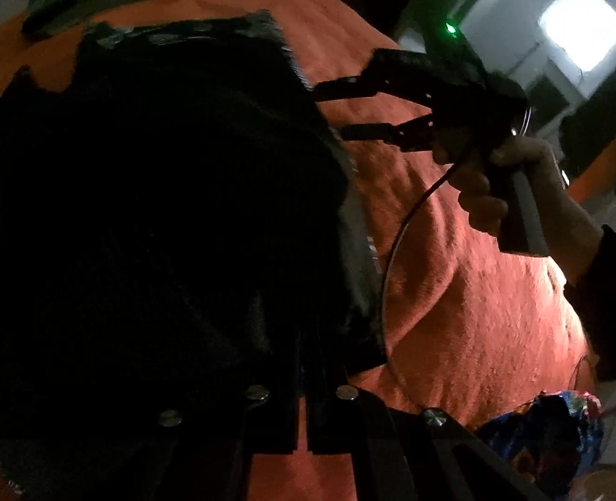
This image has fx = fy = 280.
What's the z-distance of the point at 437,335 from the camera?
Options: 2 inches | 6 inches | 3 inches | 10 inches
10 inches

Relative to the camera, is the point at 497,221 farther off than the point at 428,393?
Options: No | Yes
No

For the log: distance between the point at 474,290 and the point at 330,123?
Options: 18 inches | 10 inches | 32 inches
10 inches

Tell me the distance from the viewpoint to the point at 474,290.
Options: 6 inches | 11 inches
11 inches

Quick one: depth of the point at 511,284?
Options: 12 inches | 8 inches | 29 inches | 19 inches
12 inches

Give me the depth of the point at 330,123.
Options: 3 inches | 6 inches | 12 inches | 22 inches
12 inches

